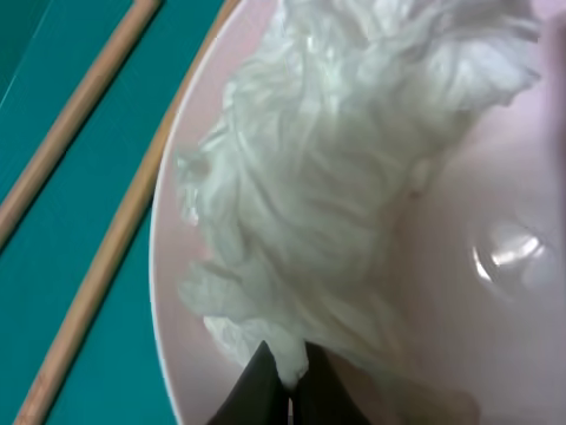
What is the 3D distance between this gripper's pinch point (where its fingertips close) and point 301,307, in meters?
0.011

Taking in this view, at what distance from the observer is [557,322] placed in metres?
0.083

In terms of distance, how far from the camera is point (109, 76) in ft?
0.450

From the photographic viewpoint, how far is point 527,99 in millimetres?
88

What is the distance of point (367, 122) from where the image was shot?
0.097 m

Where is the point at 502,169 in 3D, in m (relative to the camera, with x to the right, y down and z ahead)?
(0.052, -0.010, 0.090)

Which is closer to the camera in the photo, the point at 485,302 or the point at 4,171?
the point at 485,302

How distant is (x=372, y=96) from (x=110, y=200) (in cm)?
9.2

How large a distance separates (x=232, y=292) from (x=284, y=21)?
0.234 ft

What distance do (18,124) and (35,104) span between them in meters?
0.011

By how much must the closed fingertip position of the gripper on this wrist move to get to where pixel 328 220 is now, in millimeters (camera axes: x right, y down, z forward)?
(10, -33, 3)

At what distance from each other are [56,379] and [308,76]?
12.4cm

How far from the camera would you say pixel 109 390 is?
12.2 centimetres

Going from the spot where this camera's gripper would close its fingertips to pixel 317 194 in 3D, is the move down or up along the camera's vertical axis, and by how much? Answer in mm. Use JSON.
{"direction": "up", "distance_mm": 39}

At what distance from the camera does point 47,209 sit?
0.139 m

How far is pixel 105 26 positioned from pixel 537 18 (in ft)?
0.455

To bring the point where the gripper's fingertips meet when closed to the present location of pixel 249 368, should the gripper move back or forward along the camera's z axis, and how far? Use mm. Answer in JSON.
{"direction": "back", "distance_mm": 22}

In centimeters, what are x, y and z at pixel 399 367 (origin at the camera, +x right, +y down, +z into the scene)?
(2.8, 3.8, 9.2)

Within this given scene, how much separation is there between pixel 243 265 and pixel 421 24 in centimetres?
7.5

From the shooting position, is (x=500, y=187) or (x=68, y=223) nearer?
(x=500, y=187)

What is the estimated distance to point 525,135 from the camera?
0.289 ft

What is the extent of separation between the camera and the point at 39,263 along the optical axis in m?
0.137

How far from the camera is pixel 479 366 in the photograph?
0.088 m

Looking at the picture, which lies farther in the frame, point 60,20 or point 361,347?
point 60,20

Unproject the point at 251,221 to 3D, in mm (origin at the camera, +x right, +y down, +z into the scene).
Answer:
(-8, 2, 101)
